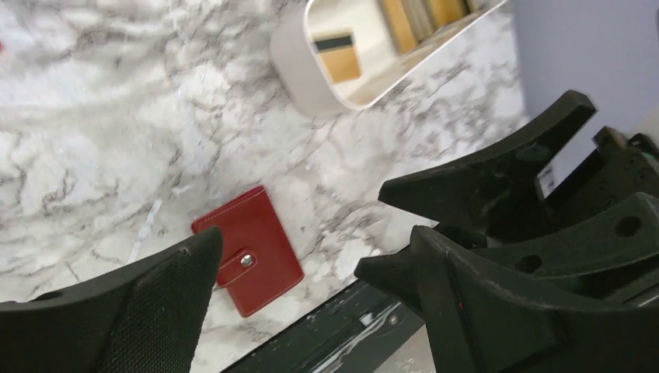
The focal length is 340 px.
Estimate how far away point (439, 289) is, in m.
0.115
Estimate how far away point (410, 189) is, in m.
0.216
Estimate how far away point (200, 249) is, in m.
0.124
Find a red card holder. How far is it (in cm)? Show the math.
Pixel: (259, 273)
Opposite edges: (226, 204), (271, 301)
Size in the image = sqrt((271 - 226)**2 + (301 - 204)**2) = 107 px
Real size ~ 10.3 cm
Distance from the camera = focal length * real size / size in the image = 340 * 10.3 / 107 = 32.7 cm
